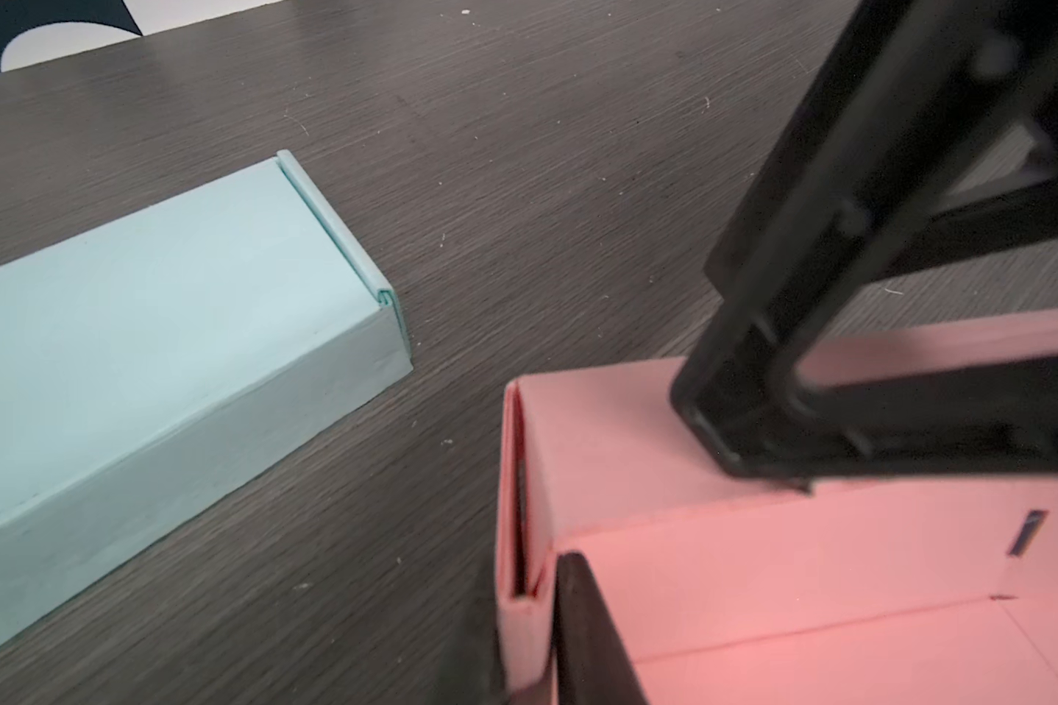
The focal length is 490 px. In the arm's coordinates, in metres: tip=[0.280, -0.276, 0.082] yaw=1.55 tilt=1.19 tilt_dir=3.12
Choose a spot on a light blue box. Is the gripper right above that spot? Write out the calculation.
Light blue box: at (62, 402)
Going straight down, the gripper lands at: (524, 654)
Offset right in the image ≈ -0.138 m
Offset up in the image ≈ 0.055 m
Image right, in the arm's axes = (cos(yaw), sin(yaw)) = (cos(1.55), sin(1.55)) = (0.021, 1.000)
Image up, in the arm's axes = (-sin(yaw), cos(yaw)) = (-1.000, 0.021)
Move = offset right * image right + offset up * image up = -0.138 * (0.021, 1.000) + 0.055 * (-1.000, 0.021) = (-0.058, -0.137) m
Goal = tip + move = (0.280, -0.276) + (-0.058, -0.137) = (0.222, -0.413) m
Length of the move = sqrt((-0.058)^2 + (-0.137)^2) = 0.149 m
Lined up (within 0.02 m)? 0.149 >= 0.02, so no
